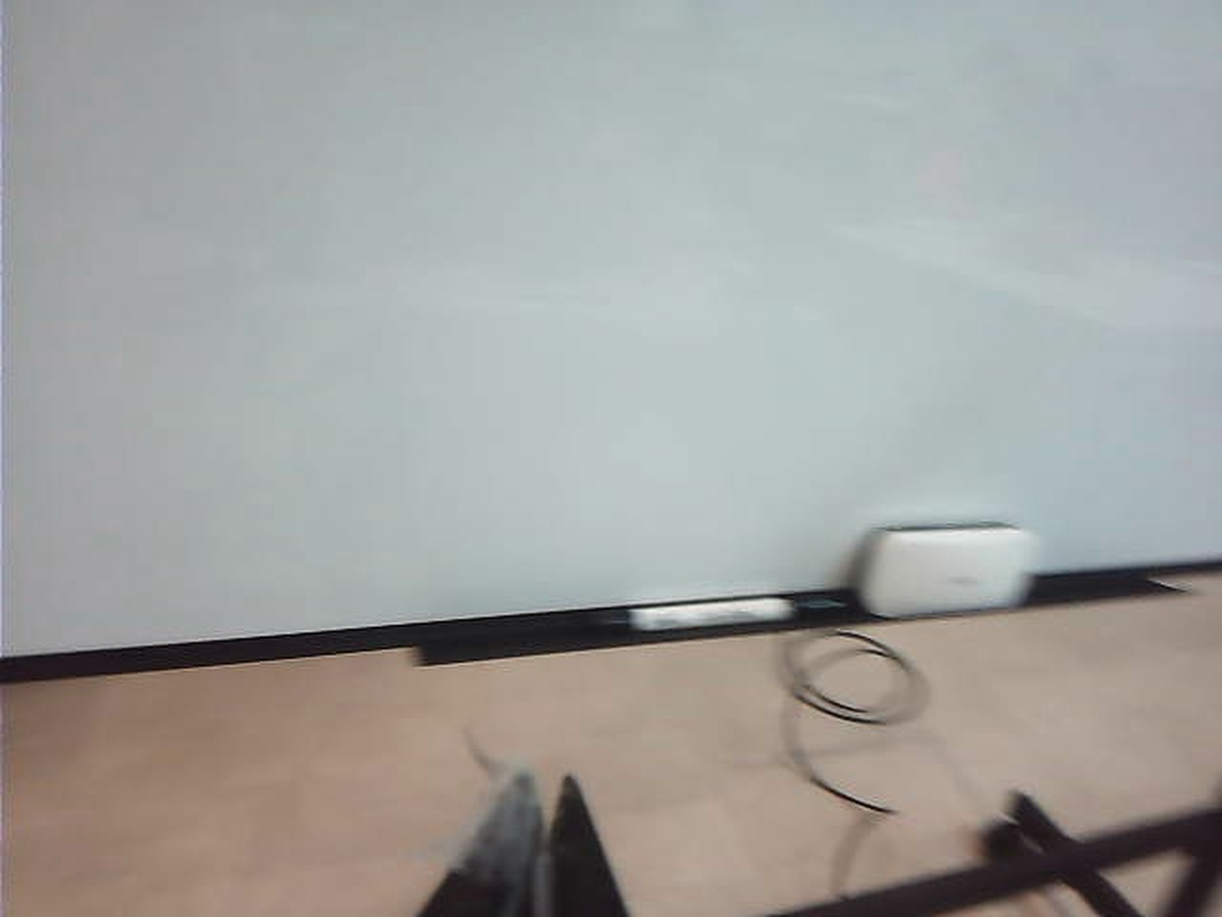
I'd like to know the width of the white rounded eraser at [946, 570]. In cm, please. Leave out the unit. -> 6.0
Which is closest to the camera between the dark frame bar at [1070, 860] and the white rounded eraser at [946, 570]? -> white rounded eraser
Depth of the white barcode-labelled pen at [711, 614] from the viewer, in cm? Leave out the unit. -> 56.5
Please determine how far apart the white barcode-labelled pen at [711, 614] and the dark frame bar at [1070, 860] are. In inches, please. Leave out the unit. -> 22.5
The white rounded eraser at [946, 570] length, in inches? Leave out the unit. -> 5.2
